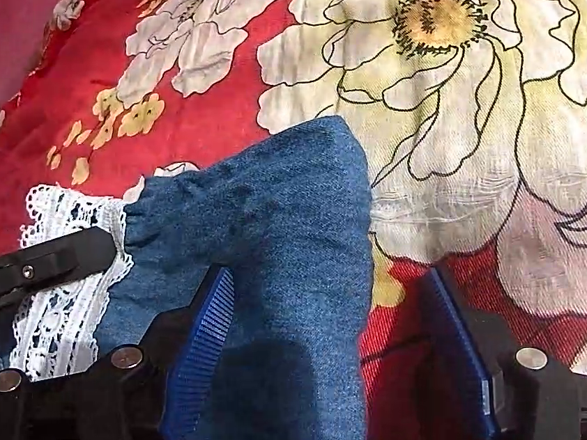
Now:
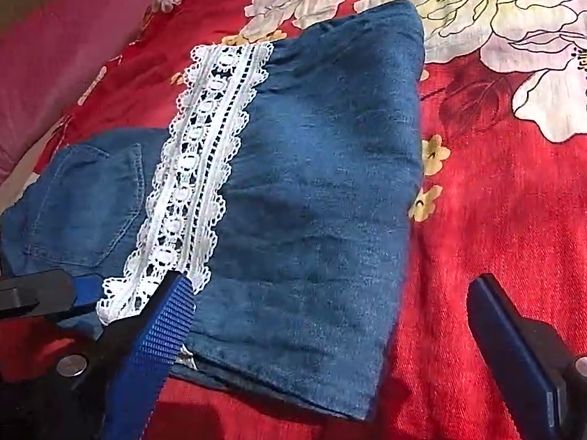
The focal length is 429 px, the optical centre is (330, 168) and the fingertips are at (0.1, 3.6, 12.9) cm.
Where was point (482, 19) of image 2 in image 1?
[496, 132]
